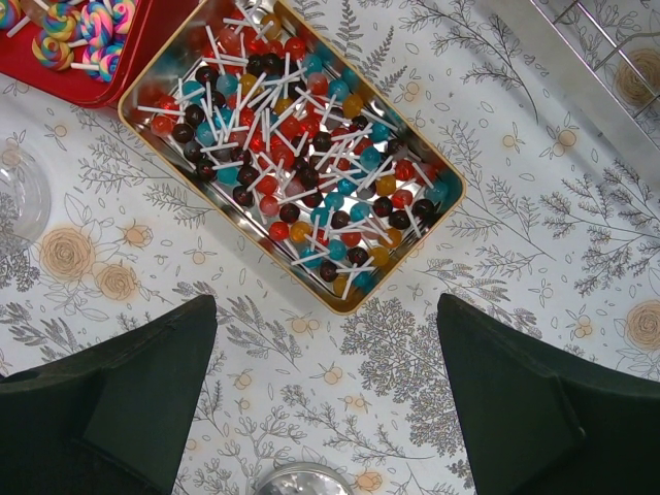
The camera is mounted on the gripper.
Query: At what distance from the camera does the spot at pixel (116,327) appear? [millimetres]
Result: 303mm
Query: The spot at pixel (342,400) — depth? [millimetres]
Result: 311mm
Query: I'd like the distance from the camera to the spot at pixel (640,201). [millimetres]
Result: 293mm
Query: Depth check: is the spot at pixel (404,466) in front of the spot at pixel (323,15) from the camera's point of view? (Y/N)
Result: N
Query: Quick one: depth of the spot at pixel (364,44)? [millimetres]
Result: 279mm
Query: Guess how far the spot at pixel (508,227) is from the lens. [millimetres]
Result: 295mm
